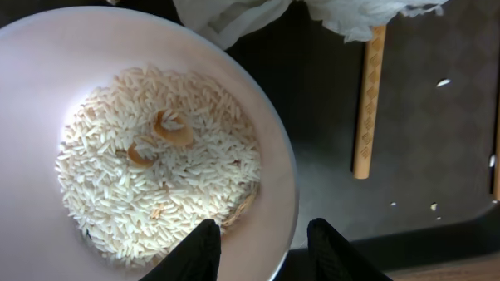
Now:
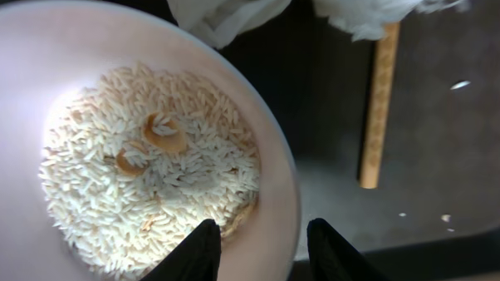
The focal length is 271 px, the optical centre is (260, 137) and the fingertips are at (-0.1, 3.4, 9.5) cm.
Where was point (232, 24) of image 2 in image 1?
[234, 28]
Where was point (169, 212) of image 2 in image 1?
[176, 201]
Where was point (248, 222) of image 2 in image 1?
[250, 211]
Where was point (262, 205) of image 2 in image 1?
[262, 195]
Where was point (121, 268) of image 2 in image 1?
[132, 254]
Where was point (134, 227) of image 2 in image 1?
[145, 214]
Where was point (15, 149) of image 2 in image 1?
[35, 143]
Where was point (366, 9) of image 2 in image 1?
[356, 13]
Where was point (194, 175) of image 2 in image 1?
[200, 166]
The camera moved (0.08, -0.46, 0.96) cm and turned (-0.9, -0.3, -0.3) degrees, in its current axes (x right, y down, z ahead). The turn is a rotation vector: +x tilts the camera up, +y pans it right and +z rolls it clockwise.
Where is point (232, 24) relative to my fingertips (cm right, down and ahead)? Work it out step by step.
In image 1: (234, 28)
Lens distortion: small
With the camera's turn undone = (234, 28) rotated by (0.9, 0.3, 0.3) degrees = (236, 23)
Shift in x = 236 - 232 = 4 px, too small to triangulate
Depth by eye: about 9.7 cm
Right of the camera = (x - centre x) * depth / focal length = (232 - 260) * 9.7 / 271 = -1.0 cm
Down from the camera = (y - centre y) * depth / focal length = (24 - 137) * 9.7 / 271 = -4.0 cm
From the fingertips = (right, down, depth) - fingertips = (-1.0, -4.0, 9.7) - (-0.1, 3.4, 9.5) = (-0.9, -7.4, 0.2) cm
Is that point where the fingertips would close? no
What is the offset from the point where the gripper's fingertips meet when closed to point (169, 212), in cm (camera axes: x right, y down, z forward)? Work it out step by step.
In image 1: (176, 201)
Lens distortion: small
With the camera's turn undone = (176, 201) rotated by (0.9, 0.3, 0.3) degrees = (178, 196)
Shift in y = 196 - 212 = -16 px
Pixels from centre = 196 - 137 = 59 px
Depth = (focal length * move down - pixels from centre * move ahead) / shift = (271 * (-0.46) - 59 * 0.96) / (-16) = (-124.66 - 56.64) / (-16) = -181.3 / (-16) = 11.3 cm
Right of the camera = (x - centre x) * depth / focal length = (169 - 260) * 11.3 / 271 = -3.8 cm
Down from the camera = (y - centre y) * depth / focal length = (212 - 137) * 11.3 / 271 = 3.1 cm
From the fingertips = (right, down, depth) - fingertips = (-3.8, 3.1, 11.3) - (-0.1, 3.4, 9.5) = (-3.7, -0.3, 1.8) cm
Is that point where the fingertips would close? no
